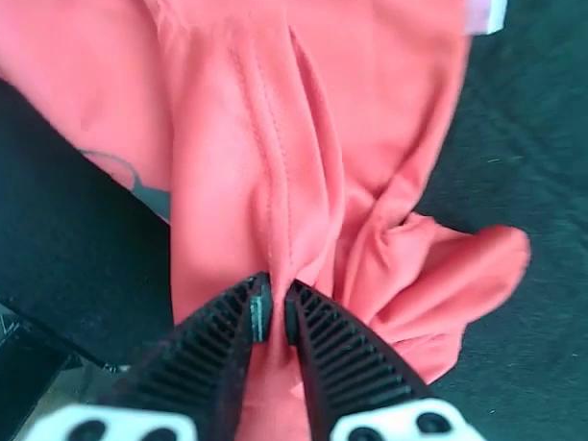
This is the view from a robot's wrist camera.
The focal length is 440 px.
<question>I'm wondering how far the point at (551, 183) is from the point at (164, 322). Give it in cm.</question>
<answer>Around 22.9cm, point to point.</answer>
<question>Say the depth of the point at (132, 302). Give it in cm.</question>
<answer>The point at (132, 302) sits about 26.4cm away.</answer>
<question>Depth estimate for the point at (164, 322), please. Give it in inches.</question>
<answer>I'd estimate 10.7in.</answer>
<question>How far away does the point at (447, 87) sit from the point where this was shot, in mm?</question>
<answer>The camera is 184mm from the point at (447, 87).</answer>
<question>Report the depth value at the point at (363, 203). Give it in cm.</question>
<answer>19.6cm, roughly.</answer>
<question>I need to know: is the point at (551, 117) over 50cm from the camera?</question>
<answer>No.</answer>
